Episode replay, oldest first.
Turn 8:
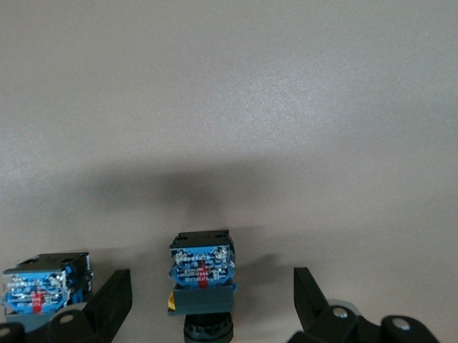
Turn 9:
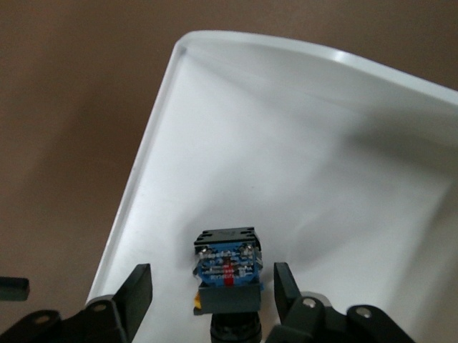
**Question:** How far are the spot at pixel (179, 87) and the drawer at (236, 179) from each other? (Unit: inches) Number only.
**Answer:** 2.6

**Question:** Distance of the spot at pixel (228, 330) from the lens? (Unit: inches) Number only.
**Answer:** 5.7

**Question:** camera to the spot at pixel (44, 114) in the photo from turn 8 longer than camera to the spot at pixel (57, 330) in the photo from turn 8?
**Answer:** Yes.

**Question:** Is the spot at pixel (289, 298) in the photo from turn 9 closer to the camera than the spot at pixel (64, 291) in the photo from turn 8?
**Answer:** Yes.

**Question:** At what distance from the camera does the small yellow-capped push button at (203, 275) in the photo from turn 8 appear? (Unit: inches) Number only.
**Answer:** 6.1

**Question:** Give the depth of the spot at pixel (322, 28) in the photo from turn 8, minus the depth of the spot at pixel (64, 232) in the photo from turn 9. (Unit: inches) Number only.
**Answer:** -9.4

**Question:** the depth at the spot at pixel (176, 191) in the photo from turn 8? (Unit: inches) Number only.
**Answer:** 6.9

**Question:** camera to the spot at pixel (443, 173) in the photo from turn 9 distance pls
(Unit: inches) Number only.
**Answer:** 6.5

